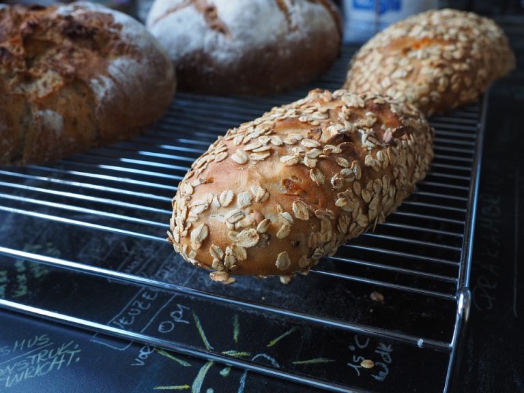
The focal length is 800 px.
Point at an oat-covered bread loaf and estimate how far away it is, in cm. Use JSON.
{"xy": [299, 184], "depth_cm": 43.0}
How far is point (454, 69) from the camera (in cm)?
58.9
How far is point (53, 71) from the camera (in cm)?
55.0
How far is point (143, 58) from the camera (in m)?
0.587
